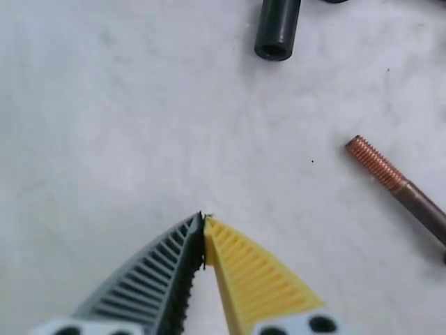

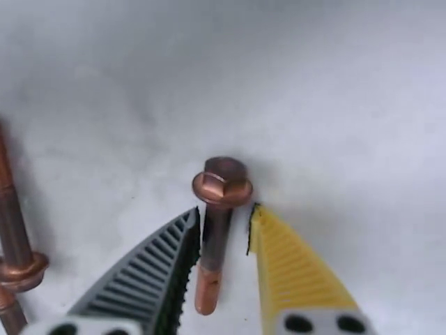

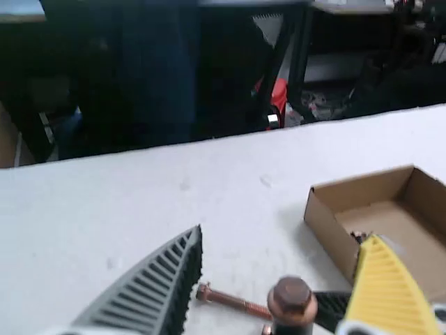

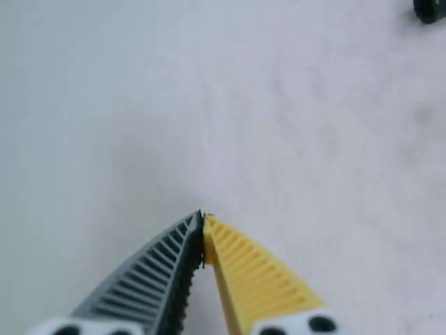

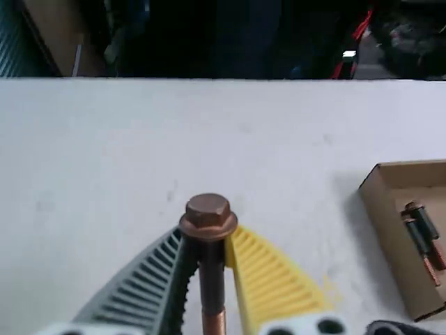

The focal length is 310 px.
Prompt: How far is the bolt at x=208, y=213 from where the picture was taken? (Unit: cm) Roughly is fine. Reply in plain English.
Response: Roughly 11 cm.

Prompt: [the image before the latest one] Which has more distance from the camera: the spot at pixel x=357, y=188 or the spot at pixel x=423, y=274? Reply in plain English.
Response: That would be the spot at pixel x=357, y=188.

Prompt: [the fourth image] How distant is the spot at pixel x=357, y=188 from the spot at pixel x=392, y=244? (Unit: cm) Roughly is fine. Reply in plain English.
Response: Somewhere around 3 cm.

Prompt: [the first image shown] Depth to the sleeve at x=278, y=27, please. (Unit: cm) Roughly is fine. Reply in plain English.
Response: Roughly 14 cm from the viewpoint.

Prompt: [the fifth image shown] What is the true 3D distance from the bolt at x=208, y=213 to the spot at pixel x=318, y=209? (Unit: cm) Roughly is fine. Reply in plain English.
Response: My estimate is 30 cm.

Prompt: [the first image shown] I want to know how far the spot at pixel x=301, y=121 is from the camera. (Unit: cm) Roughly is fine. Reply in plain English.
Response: 15 cm, roughly.

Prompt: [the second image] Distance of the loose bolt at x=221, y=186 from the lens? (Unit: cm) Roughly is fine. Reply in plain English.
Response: About 11 cm from the camera.

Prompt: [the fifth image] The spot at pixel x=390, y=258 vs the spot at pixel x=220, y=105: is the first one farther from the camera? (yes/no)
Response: No

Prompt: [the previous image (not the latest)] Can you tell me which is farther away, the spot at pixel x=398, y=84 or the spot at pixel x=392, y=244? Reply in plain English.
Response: The spot at pixel x=398, y=84 is further.

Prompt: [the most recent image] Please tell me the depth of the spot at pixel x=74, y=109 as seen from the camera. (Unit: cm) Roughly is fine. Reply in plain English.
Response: Depth: 46 cm.

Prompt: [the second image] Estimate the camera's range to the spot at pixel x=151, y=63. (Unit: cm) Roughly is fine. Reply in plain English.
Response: I'd say 11 cm.

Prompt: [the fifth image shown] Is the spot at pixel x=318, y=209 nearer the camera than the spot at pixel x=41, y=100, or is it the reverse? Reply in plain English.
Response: It looks like the spot at pixel x=318, y=209 is nearer.

